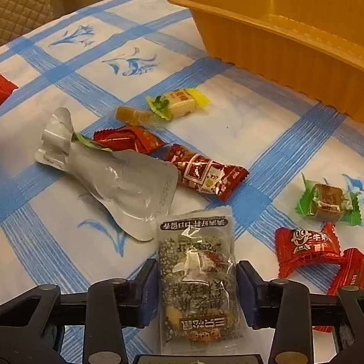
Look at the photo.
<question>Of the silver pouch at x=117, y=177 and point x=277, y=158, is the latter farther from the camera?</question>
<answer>Yes</answer>
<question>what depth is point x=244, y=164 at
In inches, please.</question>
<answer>8.6 in</answer>
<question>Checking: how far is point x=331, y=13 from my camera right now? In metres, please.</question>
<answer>0.331 m</answer>
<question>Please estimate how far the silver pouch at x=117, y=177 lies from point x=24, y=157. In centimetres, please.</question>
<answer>9.8 cm</answer>
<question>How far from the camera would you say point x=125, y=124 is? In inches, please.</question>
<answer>9.0 in</answer>
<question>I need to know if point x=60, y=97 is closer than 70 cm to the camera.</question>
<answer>Yes</answer>
